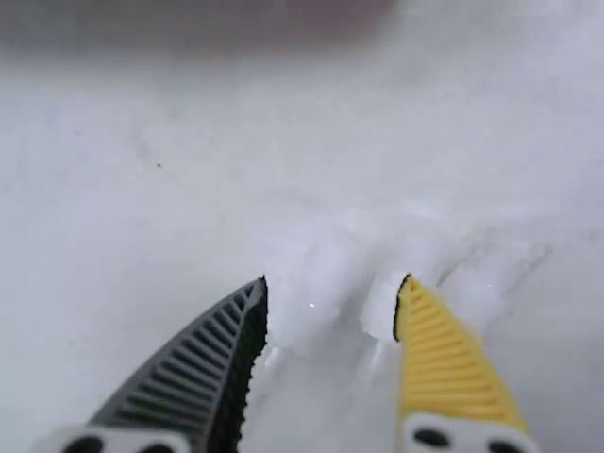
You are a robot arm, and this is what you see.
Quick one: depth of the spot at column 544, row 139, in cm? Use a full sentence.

The camera sees the spot at column 544, row 139 at a depth of 14.7cm.

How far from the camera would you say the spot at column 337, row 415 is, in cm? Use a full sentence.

Seen from the camera, the spot at column 337, row 415 lies at a depth of 19.9cm.

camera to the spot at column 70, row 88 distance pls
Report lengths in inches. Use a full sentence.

Looking through the camera, the spot at column 70, row 88 is about 5.8in away.

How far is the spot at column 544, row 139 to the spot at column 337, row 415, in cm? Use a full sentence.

Measured point to point, the spot at column 544, row 139 and the spot at column 337, row 415 are 14.5cm apart.

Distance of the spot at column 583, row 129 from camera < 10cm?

no

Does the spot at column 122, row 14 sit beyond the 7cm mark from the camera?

yes

